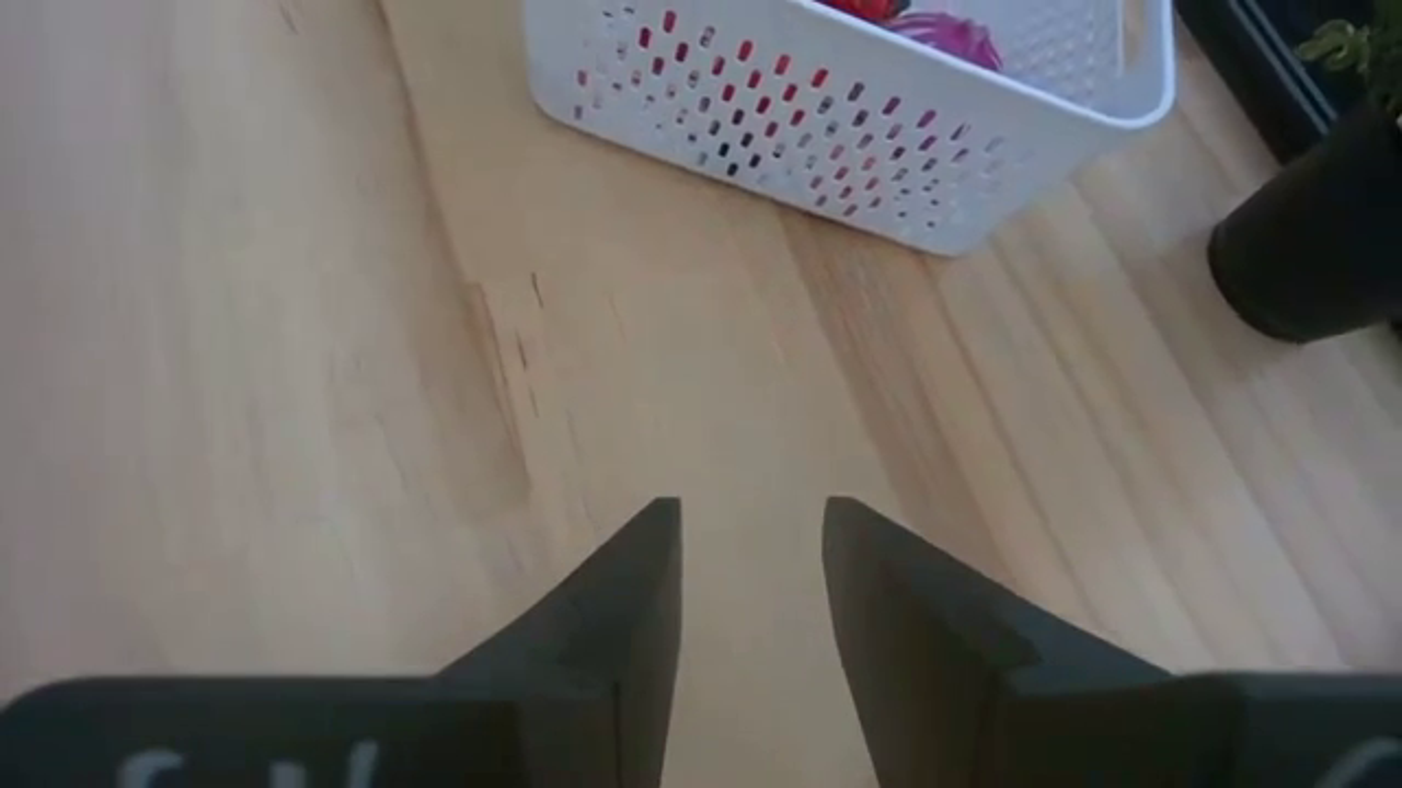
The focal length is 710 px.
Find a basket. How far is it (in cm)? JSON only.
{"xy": [767, 90], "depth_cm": 20.4}
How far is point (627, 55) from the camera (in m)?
0.206
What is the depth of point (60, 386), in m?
0.182
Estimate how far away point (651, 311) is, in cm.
23.1
